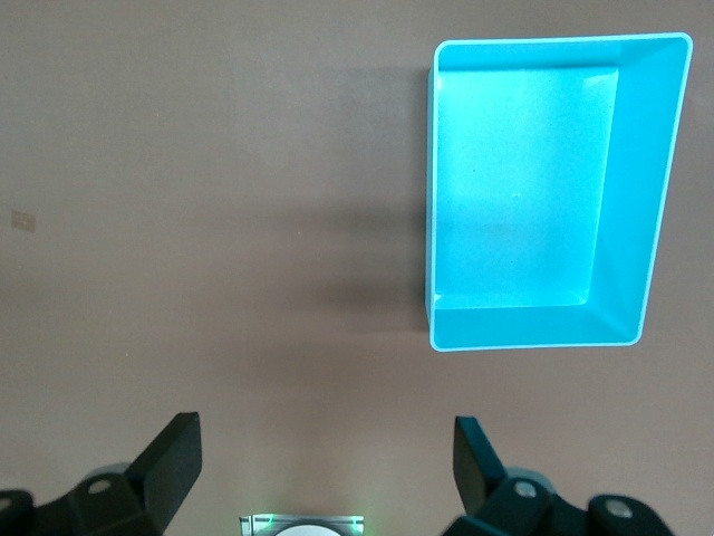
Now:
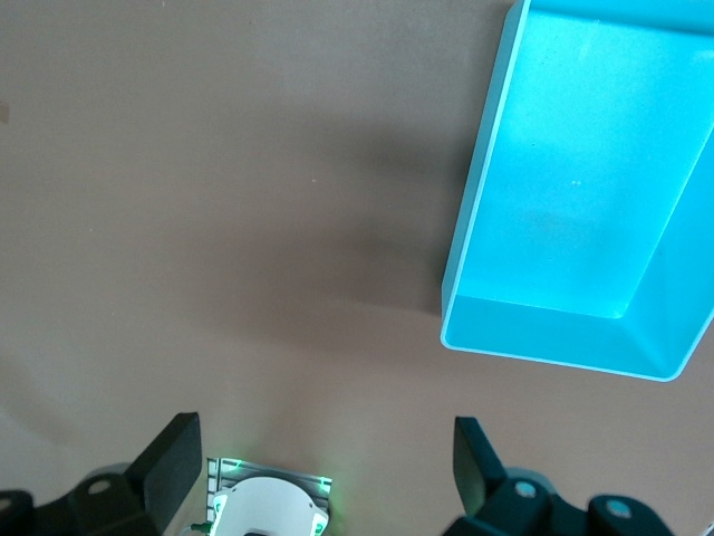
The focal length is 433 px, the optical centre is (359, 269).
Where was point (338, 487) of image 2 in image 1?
[370, 524]
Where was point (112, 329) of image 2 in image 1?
[136, 402]
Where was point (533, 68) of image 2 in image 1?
[459, 112]
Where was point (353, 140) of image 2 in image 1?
[326, 193]
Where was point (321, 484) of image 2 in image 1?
[354, 524]
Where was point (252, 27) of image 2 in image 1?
[231, 119]
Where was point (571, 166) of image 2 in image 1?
[509, 183]
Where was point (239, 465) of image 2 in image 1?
[271, 520]
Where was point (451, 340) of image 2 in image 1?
[440, 343]
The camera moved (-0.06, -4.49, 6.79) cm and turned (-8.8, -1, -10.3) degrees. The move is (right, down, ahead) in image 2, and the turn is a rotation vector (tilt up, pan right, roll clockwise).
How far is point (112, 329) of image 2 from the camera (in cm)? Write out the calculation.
Match in image 1: (136, 402)
Lens distortion: small
Corrected for the turn = (136, 402) rotated by (8.8, 1, 10.3) degrees = (138, 292)
Parallax in y = 292 − 329 = -37 px
Pixels from centre = 292 − 269 = 23 px
Depth = (focal length × move down − pixels from centre × move ahead) ÷ parallax = (433 × (-4.49) − 23 × 6.79) ÷ (-37) = (-1944.17 − 156.17) ÷ (-37) = -2100.34 ÷ (-37) = 56.8 cm
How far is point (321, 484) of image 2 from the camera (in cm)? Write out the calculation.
Match in image 1: (354, 524)
Lens distortion: small
Corrected for the turn = (354, 524) rotated by (8.8, 1, 10.3) degrees = (325, 438)
Parallax in y = 438 − 484 = -46 px
Pixels from centre = 438 − 269 = 169 px
Depth = (focal length × move down − pixels from centre × move ahead) ÷ parallax = (433 × (-4.49) − 169 × 6.79) ÷ (-46) = (-1944.17 − 1147.51) ÷ (-46) = -3091.68 ÷ (-46) = 67.2 cm
